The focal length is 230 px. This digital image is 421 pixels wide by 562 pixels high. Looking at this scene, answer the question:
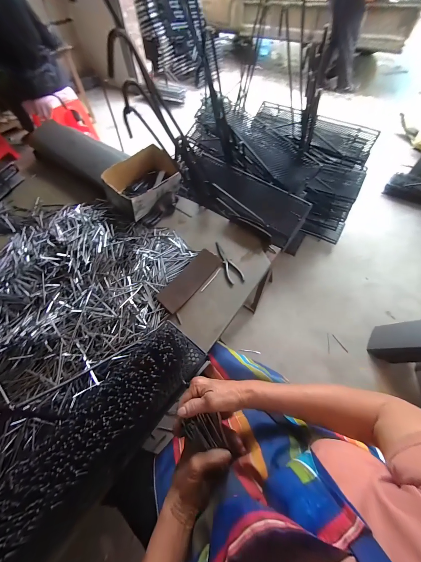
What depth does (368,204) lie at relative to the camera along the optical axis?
1.59 metres

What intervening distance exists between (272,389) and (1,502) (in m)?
0.51

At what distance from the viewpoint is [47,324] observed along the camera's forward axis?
0.60 meters

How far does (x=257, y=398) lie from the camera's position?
0.36 m

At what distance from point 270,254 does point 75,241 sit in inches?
25.45

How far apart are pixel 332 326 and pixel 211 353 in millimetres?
816

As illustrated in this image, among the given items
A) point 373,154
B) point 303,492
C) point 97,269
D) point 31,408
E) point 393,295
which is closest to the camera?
point 303,492

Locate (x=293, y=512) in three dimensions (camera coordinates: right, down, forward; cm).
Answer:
(8.1, 22.4, 22.0)

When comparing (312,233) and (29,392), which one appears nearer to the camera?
(29,392)

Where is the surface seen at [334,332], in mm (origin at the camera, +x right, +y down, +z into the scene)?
(630, 260, 1155)

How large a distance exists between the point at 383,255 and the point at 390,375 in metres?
0.71

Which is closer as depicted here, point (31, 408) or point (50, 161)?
point (31, 408)

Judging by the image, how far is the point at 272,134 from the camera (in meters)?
0.97

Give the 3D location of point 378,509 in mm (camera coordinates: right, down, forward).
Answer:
(143, 194, 192)

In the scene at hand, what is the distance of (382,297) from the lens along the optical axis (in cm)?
127.7

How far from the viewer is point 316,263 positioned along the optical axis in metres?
1.37

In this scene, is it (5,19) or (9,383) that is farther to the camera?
(5,19)

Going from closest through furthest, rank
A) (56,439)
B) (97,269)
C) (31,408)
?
(56,439) < (31,408) < (97,269)

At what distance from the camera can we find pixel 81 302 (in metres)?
0.64

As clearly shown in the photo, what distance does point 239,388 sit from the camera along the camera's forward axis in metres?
0.37

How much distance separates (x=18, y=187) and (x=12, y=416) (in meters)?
0.97

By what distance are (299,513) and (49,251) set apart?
0.85 meters

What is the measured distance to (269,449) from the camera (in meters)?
0.34
